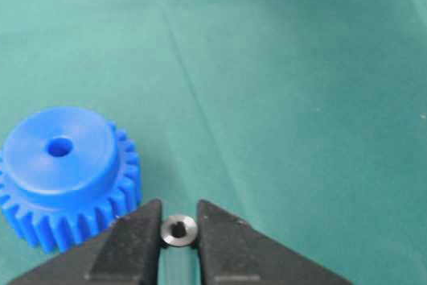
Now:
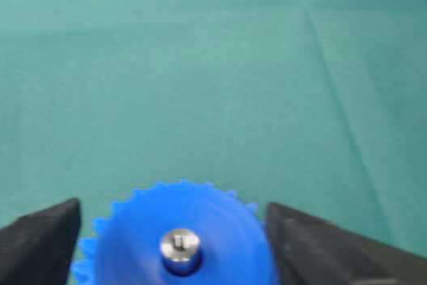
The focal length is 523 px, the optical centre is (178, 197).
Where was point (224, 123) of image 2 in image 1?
[103, 87]
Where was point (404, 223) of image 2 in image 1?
[225, 138]
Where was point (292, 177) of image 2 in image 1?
[150, 117]
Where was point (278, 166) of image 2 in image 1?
[141, 111]
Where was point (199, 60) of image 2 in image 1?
[86, 48]
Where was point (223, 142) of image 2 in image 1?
[103, 100]
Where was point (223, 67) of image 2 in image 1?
[103, 51]
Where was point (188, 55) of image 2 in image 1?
[78, 46]
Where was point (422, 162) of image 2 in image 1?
[240, 100]
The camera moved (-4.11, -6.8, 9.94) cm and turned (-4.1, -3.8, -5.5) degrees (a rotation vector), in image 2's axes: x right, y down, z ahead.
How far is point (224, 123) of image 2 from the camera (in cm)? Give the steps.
Same point in image 1: (103, 87)
Lens distortion: small
With the camera's turn undone = (103, 87) rotated by (4.1, 3.8, 5.5) degrees = (150, 43)
Disparity in y = 43 - 123 = -80 px
Pixels from centre = 43 - 197 = -154 px
Depth = (focal length * move down - pixels from centre * move ahead) / disparity = (523 * (-6.8) - (-154) * 9.94) / (-80) = (-3556.4 - (-1530.76)) / (-80) = -2025.64 / (-80) = 25.3 cm
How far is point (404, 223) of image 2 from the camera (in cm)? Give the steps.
Same point in image 1: (225, 138)
Lens distortion: small
With the camera's turn undone = (225, 138) rotated by (4.1, 3.8, 5.5) degrees = (268, 106)
Disparity in x = 268 - 404 = -136 px
Pixels from centre = 268 - 178 = 90 px
Depth = (focal length * move right - pixels from centre * move ahead) / disparity = (523 * (-4.11) - 90 * 9.94) / (-136) = (-2149.53 - 894.6) / (-136) = -3044.13 / (-136) = 22.4 cm
